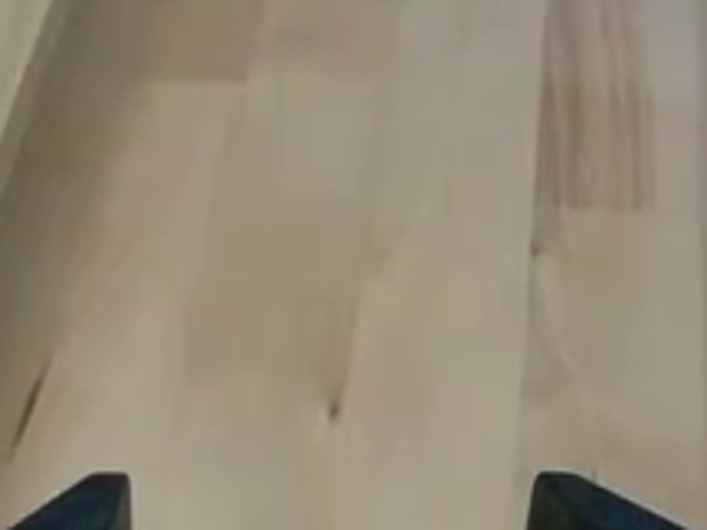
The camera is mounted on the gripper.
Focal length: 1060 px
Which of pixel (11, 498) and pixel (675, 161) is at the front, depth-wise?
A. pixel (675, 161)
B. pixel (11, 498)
B.
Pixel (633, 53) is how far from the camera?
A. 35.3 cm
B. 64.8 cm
A.
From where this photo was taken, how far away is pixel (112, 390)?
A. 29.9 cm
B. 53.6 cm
A.
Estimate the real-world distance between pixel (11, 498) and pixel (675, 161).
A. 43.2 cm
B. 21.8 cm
B.
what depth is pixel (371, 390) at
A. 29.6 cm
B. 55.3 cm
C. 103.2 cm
A.
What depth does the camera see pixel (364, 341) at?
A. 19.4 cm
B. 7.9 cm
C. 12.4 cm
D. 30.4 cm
D.
